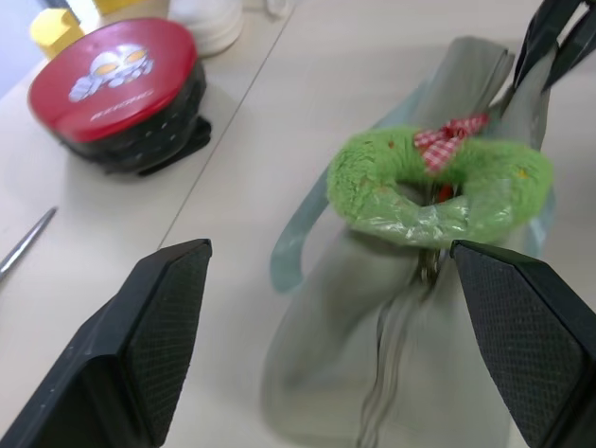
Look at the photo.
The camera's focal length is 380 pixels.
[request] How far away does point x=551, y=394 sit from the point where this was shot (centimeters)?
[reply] roughly 6.3 centimeters
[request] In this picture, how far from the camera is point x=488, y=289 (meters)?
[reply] roughly 0.085 meters
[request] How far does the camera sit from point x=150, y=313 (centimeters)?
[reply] roughly 6.5 centimeters
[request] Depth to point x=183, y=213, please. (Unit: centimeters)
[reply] roughly 37.1 centimeters
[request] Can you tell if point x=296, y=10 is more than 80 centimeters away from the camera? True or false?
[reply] false
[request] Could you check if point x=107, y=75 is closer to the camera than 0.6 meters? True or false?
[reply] true
